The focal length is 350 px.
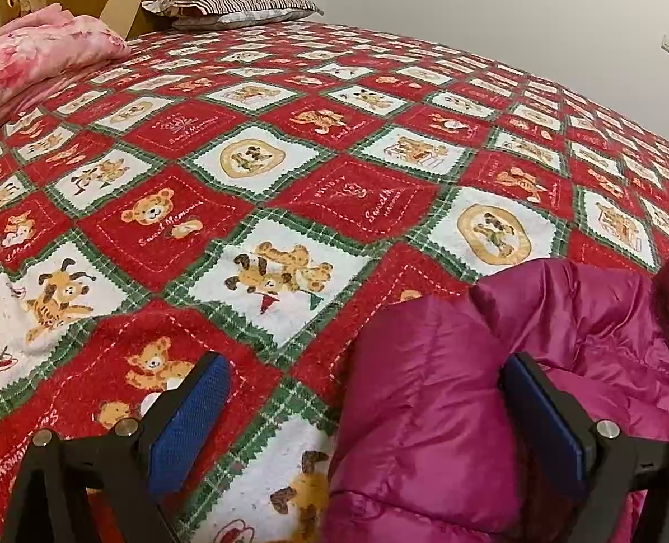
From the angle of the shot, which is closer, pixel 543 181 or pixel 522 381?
pixel 522 381

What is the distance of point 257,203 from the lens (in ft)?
0.73

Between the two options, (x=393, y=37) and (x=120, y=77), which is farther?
(x=393, y=37)

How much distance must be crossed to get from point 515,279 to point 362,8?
202.3 centimetres

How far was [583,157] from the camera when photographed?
32.6 centimetres

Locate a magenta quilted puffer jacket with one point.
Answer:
(557, 375)

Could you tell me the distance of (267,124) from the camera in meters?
0.30

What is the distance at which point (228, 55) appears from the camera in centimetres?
52.5

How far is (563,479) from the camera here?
60mm

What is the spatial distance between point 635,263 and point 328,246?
230 millimetres

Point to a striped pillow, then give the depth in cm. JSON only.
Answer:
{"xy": [232, 3], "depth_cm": 80.2}

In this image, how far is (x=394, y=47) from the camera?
0.69m

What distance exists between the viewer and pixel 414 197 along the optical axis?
0.729 ft

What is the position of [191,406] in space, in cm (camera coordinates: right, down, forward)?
(-4.2, 3.9, 8.9)

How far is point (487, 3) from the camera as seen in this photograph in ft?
4.00

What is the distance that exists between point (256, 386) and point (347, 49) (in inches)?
27.84

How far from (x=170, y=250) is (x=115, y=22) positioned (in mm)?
1192

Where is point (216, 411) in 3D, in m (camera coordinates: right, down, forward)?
(-0.041, 0.048, 0.106)

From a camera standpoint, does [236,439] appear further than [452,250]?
No
